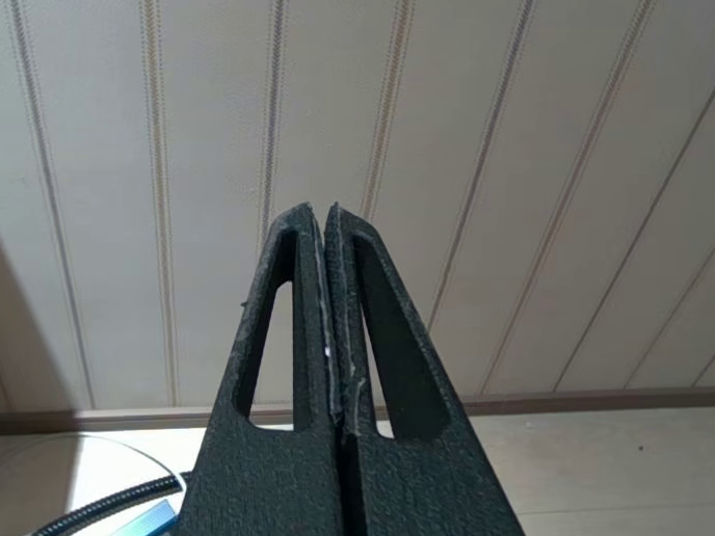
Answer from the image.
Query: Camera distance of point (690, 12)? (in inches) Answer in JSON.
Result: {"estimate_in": 30.1}
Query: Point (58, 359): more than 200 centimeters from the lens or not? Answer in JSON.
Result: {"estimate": false}
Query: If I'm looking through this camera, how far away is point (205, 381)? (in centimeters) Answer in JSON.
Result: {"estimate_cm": 109.7}
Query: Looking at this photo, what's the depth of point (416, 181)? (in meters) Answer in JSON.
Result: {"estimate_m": 0.873}
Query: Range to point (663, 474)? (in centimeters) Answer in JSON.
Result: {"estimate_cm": 122.1}
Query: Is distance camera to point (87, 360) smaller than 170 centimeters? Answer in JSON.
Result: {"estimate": true}
